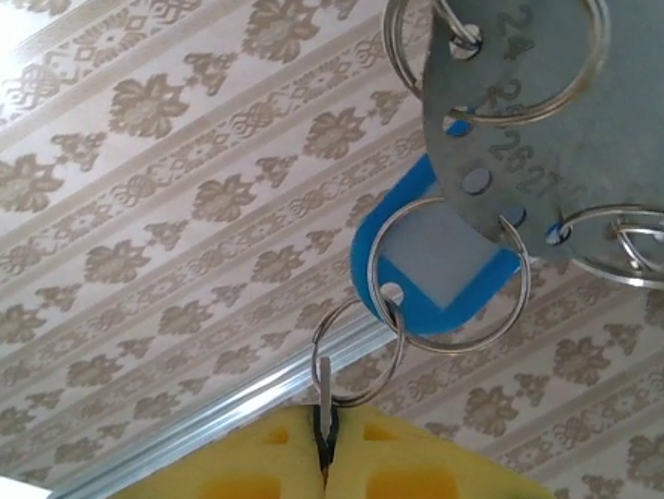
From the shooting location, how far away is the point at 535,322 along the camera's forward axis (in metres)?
0.830

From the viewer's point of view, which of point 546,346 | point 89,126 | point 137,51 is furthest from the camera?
point 546,346

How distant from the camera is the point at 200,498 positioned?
0.230 ft

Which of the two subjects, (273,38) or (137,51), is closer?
(137,51)

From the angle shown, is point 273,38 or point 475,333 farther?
point 475,333

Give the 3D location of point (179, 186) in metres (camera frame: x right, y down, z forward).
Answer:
(-0.155, -0.064, 0.587)

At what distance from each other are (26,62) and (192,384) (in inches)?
21.34

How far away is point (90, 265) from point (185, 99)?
22.3 cm

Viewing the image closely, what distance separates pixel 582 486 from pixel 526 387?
0.131 m

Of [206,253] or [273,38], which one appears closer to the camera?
[273,38]

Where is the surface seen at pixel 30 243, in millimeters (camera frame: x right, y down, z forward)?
(-298, -6, 569)

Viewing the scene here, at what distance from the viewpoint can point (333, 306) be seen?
0.846 meters

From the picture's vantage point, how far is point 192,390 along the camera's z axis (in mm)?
872

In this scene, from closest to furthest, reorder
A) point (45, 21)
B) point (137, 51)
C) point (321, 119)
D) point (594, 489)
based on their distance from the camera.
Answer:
point (45, 21)
point (137, 51)
point (321, 119)
point (594, 489)

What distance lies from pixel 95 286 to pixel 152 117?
229 mm

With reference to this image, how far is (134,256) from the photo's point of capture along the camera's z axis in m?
0.634

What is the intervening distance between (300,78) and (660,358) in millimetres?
573

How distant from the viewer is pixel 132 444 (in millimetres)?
920

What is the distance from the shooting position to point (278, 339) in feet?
2.810

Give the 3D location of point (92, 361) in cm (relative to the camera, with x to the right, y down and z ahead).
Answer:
(-30.3, 14.1, 73.8)

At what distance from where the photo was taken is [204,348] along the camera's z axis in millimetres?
805

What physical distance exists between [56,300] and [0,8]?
0.334 meters

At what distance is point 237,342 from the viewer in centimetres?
82.5
